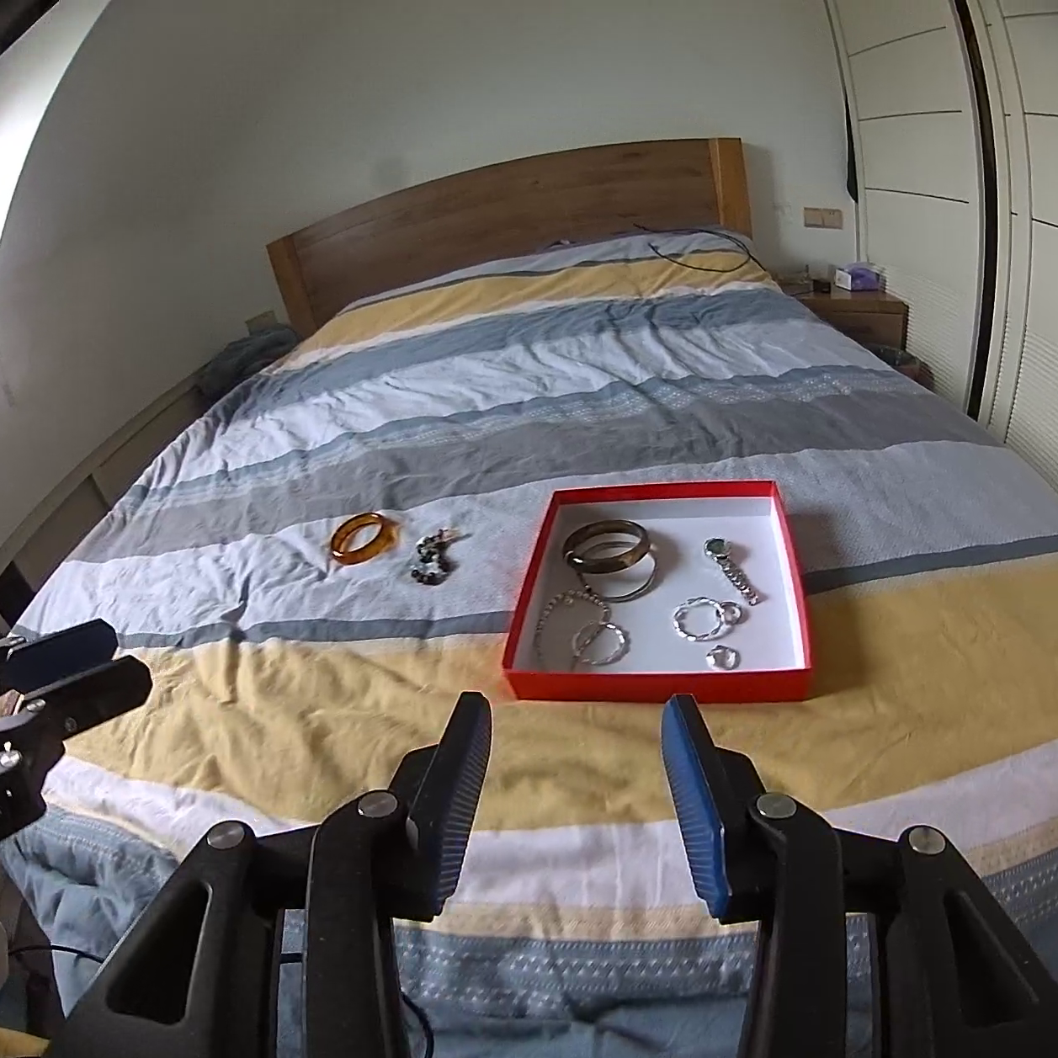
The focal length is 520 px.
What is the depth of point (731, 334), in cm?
89.8
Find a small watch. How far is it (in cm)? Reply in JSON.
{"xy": [715, 549], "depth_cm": 42.5}
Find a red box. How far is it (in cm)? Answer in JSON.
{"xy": [743, 511], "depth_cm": 45.4}
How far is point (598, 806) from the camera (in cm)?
28.3
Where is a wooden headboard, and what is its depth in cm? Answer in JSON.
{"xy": [580, 195], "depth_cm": 147.6}
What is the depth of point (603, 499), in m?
0.474
